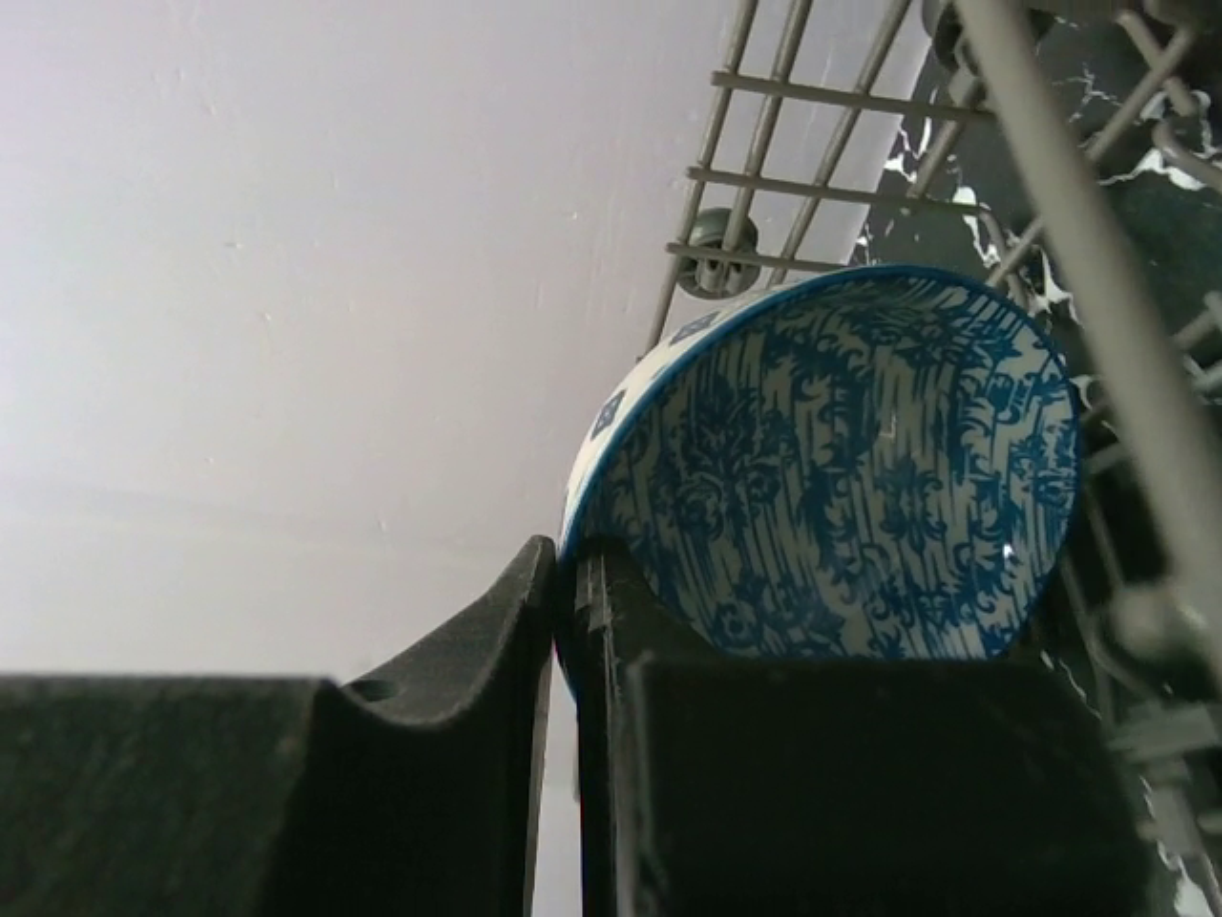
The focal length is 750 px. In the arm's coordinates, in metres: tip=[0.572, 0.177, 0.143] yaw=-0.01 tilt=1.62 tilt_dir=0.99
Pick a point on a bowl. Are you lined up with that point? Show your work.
Bowl: pixel (833, 469)
Where the gripper would land if it went straight down: (1136, 600)
Offset right in the image ≈ 0.015 m (measured in the arm's xy plane; from this camera angle, the point appears left of the landing spot)
Offset up in the image ≈ 0.026 m
Image right, in the arm's axes = (cos(yaw), sin(yaw)) = (cos(-0.01), sin(-0.01)) = (1.000, -0.010)
Image up, in the arm's axes = (-sin(yaw), cos(yaw)) = (0.010, 1.000)
Move = offset right × image right + offset up × image up = 0.015 × (1.000, -0.010) + 0.026 × (0.010, 1.000) = (0.015, 0.026) m
Goal = tip + move = (0.572, 0.177) + (0.015, 0.026) = (0.587, 0.203) m
Length of the move = √(0.015² + 0.026²) = 0.030 m
Lined up (within 0.02 m)? 0.030 ≥ 0.02, so no
